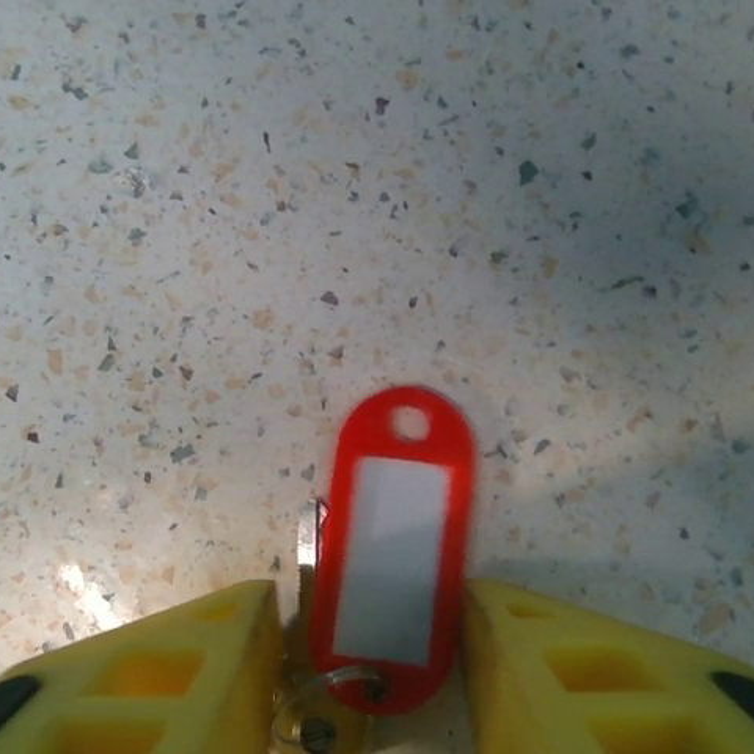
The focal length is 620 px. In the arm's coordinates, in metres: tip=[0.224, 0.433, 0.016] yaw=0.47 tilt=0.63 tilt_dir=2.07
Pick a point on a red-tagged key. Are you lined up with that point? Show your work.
Red-tagged key: pixel (390, 542)
Spot straight below the gripper: (369, 611)
Error right in the image: about 0.004 m
Error up in the image: about 0.010 m
Image right, in the arm's axes = (cos(yaw), sin(yaw)) = (cos(0.47), sin(0.47)) = (0.892, 0.453)
Image up, in the arm's axes = (-sin(yaw), cos(yaw)) = (-0.453, 0.892)
Move = error right * image right + error up * image up = 0.004 * (0.892, 0.453) + 0.010 * (-0.453, 0.892) = (-0.001, 0.011) m
New position = tip + move = (0.224, 0.433) + (-0.001, 0.011) = (0.223, 0.444) m
Distance to move = sqrt((-0.001)^2 + 0.011^2) = 0.011 m
Lined up (within 0.02 m)? 0.011 < 0.02, so yes
